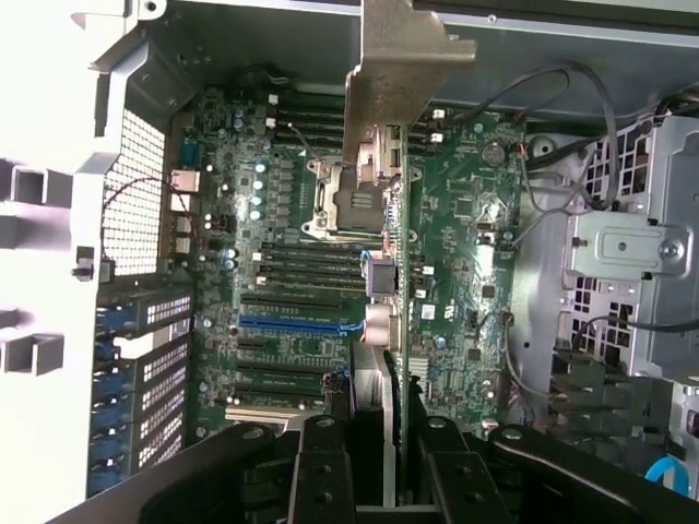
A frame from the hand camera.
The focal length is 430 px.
Now find how far point x=280, y=61 is from point x=232, y=304. Use millimeters. Straight line: 207 mm.
I need the actual distance from point x=64, y=236 to point x=668, y=201, not the on-screen one. Use millimeters. Approximately 509 mm.
When you look at this photo, can you tell me which of the two, point x=64, y=236 or point x=492, y=82, is positioned farther away from the camera that took it? Point x=64, y=236 lies farther out.
How far back from the lens is point x=280, y=61? Use millimeters. It's roughly 331 mm from the lens.
Depth comparison between point x=98, y=451 and point x=214, y=324: which is farther? It would be point x=214, y=324.
